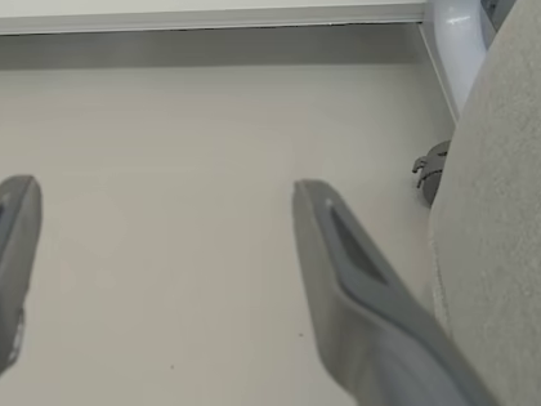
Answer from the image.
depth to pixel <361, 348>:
86 millimeters
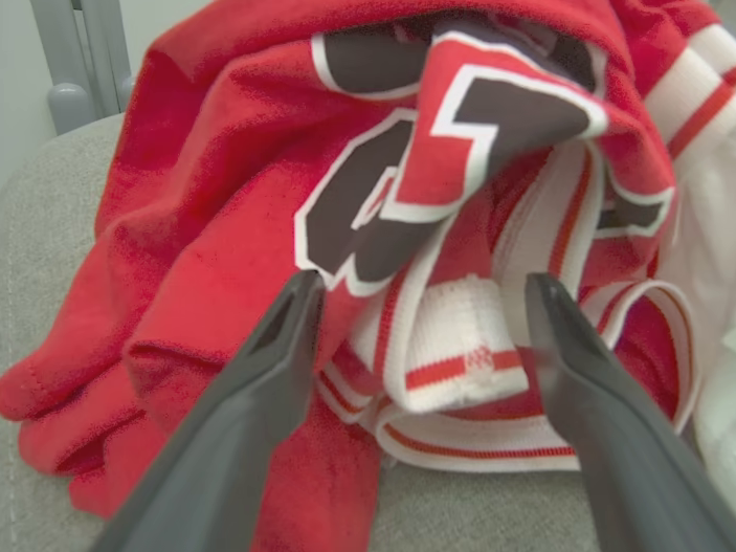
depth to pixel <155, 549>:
59 millimeters
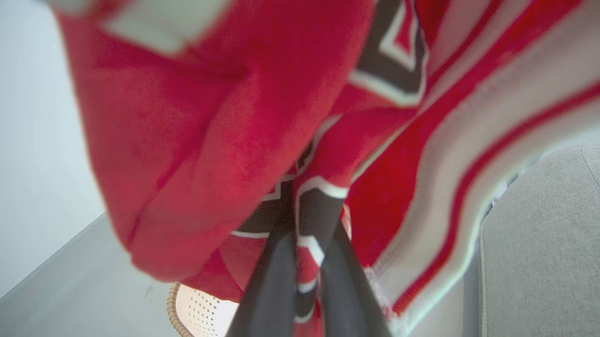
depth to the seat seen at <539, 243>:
263 millimeters
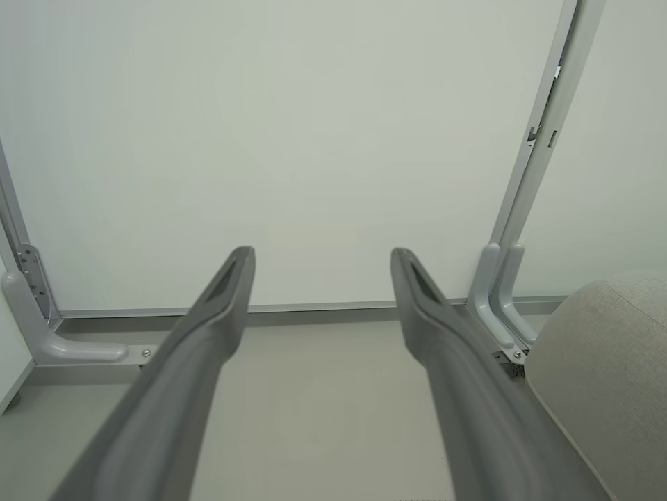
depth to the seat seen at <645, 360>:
422 millimeters
